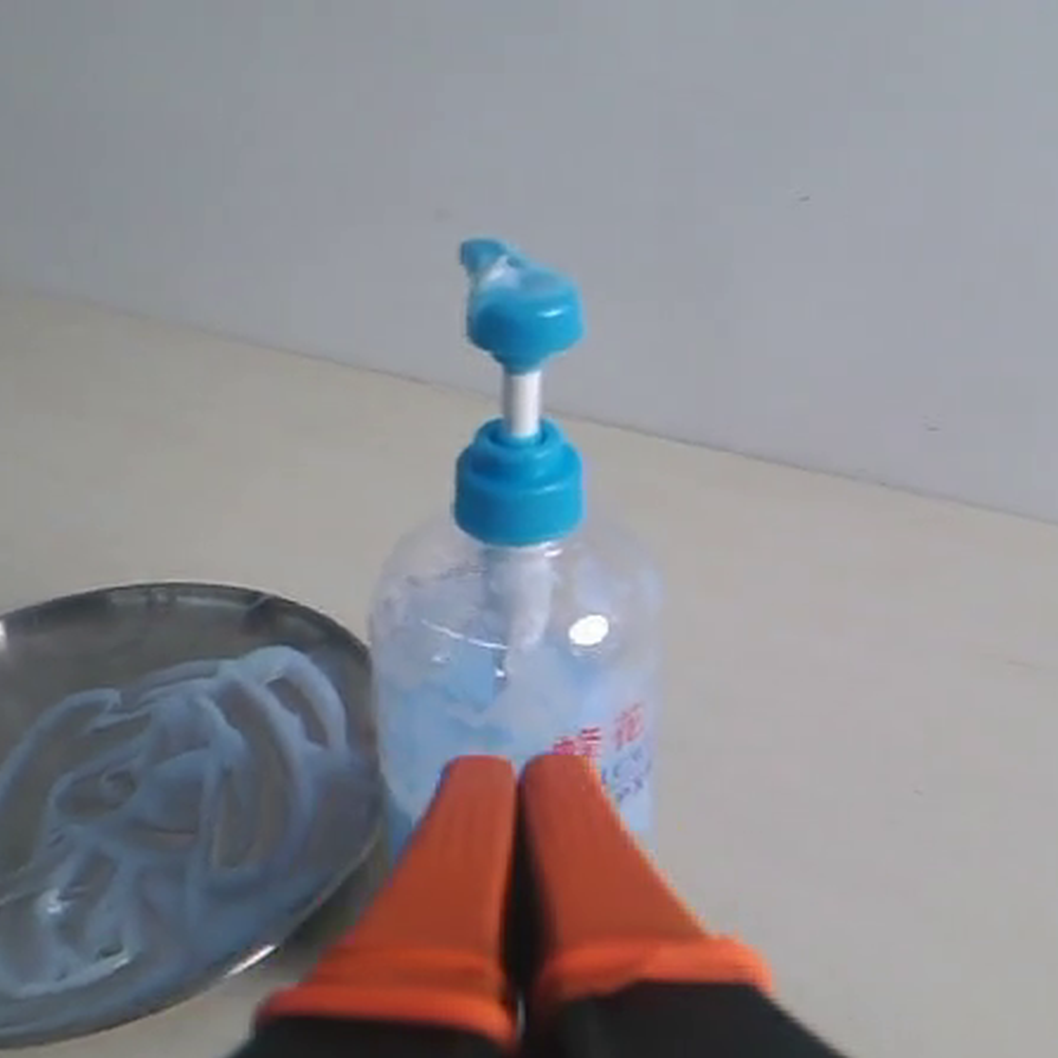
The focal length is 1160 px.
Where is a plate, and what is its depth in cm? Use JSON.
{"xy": [93, 801], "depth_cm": 50.9}
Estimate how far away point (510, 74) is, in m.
0.702
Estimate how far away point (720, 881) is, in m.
0.468
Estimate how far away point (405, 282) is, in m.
0.816
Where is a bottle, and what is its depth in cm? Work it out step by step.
Location: (514, 614)
Edges: (401, 544), (637, 544)
Size in the image = 637 - 401 = 236 px
True size ~ 7.0 cm
Depth = focal length * true size / size in the image = 1160 * 7.0 / 236 = 34.4 cm
